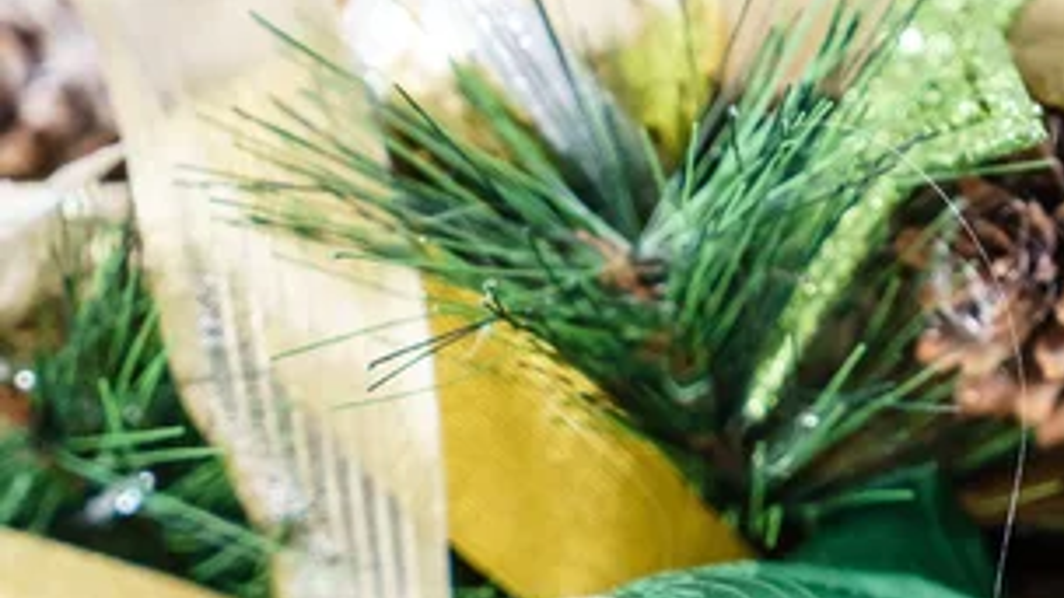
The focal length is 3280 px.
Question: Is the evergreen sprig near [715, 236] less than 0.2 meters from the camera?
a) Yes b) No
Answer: b) No

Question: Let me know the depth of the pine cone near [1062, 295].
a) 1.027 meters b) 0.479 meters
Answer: b) 0.479 meters

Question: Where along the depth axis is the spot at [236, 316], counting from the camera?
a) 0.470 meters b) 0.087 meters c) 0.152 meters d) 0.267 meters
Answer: a) 0.470 meters

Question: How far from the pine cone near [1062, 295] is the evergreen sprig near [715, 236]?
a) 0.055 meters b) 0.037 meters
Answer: a) 0.055 meters

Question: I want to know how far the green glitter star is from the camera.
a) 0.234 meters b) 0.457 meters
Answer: b) 0.457 meters

